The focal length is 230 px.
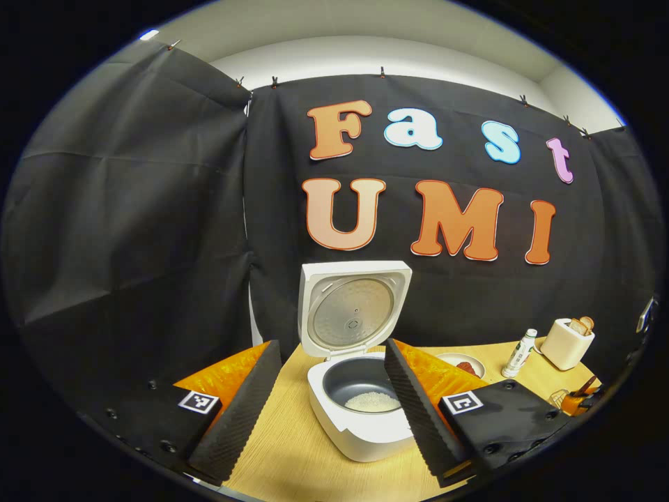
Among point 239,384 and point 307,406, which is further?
point 307,406

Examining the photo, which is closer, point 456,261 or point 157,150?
point 157,150

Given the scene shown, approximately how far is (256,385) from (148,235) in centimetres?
64.1

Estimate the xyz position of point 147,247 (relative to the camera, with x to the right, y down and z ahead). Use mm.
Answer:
(-539, -14, 475)

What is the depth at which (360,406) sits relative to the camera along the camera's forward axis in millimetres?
377

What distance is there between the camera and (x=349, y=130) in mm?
783

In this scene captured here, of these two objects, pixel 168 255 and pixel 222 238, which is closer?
pixel 168 255

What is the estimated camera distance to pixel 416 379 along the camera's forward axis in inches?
3.61

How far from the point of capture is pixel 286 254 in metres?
0.929

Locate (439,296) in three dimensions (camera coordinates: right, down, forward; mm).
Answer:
(410, 200, 785)

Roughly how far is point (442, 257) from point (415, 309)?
252mm

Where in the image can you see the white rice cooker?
(366, 424)

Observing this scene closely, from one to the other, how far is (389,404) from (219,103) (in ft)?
4.305

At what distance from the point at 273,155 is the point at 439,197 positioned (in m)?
0.717

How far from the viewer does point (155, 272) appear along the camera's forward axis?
50.2 cm

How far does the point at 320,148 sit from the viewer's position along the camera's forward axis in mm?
822

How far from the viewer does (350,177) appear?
811mm

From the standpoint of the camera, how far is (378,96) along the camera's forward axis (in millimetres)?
732
